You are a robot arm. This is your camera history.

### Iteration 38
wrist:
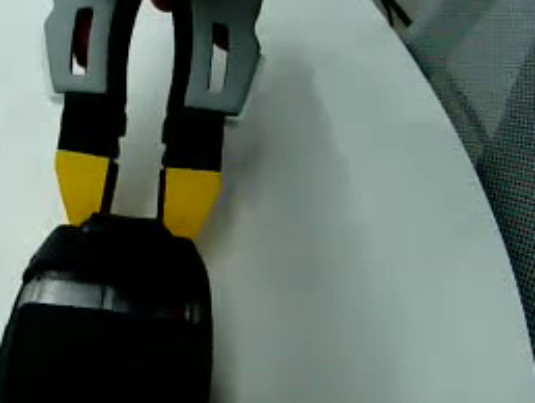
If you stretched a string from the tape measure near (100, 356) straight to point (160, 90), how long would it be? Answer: ~202 mm.

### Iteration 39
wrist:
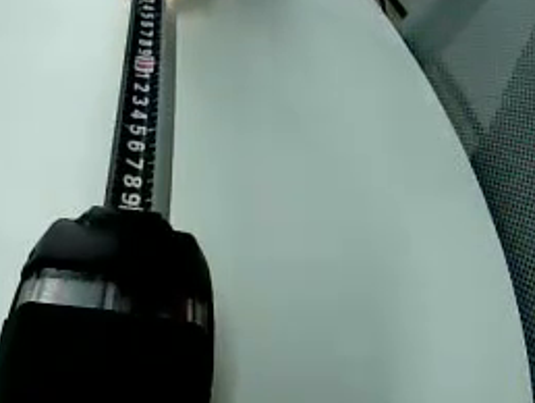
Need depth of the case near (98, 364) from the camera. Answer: ~76 mm.
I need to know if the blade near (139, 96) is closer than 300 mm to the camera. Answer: Yes.
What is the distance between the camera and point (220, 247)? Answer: ~195 mm.
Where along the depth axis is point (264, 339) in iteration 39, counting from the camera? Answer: ~176 mm.

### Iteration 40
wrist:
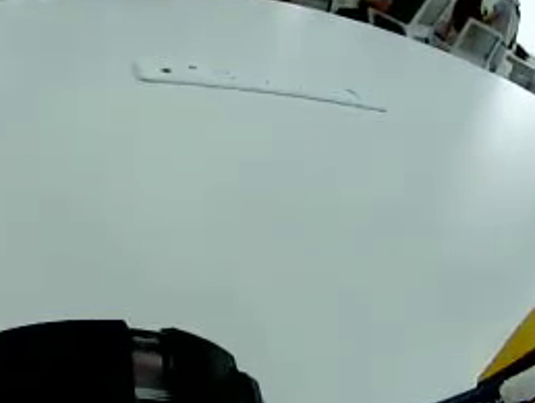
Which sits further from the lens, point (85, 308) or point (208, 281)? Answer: Point (208, 281).
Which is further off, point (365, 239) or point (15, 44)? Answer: Point (15, 44).
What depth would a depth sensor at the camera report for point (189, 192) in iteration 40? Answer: ~258 mm.

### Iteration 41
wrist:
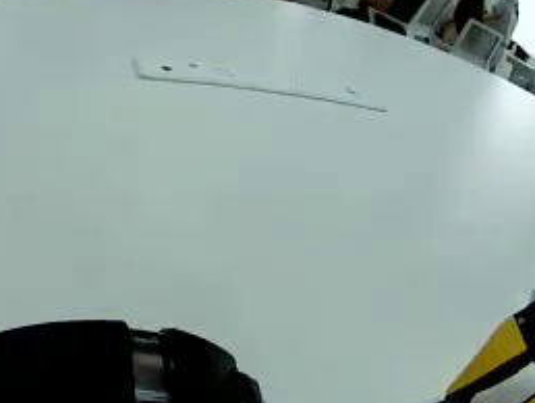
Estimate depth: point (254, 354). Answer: ~182 mm.
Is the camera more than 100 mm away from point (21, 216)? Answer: Yes.
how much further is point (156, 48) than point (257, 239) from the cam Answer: ~197 mm.
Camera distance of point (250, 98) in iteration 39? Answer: ~261 mm.
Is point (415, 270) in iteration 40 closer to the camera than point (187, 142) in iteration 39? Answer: No.
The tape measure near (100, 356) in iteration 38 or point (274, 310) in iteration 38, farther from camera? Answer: Point (274, 310) in iteration 38.
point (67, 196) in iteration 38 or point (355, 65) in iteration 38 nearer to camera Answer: Point (67, 196) in iteration 38.
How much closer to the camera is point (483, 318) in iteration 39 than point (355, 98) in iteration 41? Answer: 264 mm.
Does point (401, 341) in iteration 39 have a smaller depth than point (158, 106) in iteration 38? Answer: Yes.
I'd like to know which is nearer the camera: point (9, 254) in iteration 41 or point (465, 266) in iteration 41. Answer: Point (9, 254) in iteration 41.
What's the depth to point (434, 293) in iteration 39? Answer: ~213 mm.
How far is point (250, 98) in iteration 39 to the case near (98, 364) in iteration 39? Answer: ~208 mm.
